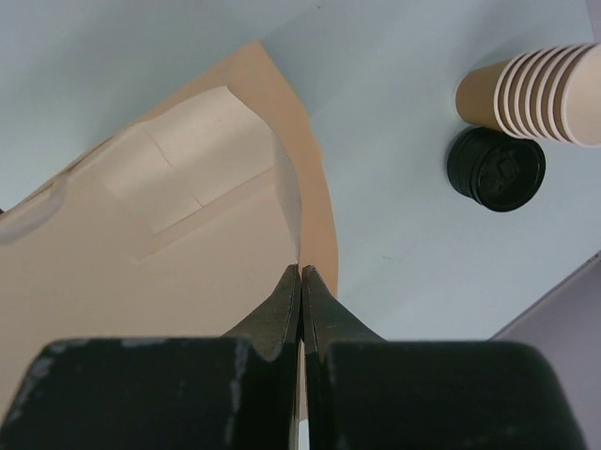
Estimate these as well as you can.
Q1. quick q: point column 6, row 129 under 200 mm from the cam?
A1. No

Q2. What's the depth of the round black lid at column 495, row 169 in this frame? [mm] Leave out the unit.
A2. 444

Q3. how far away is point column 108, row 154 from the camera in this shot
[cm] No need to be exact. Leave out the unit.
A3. 37

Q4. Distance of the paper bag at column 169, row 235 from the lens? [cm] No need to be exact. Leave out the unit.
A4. 41

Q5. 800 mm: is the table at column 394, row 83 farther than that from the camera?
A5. No

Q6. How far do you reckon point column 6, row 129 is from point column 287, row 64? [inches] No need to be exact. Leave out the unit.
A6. 11

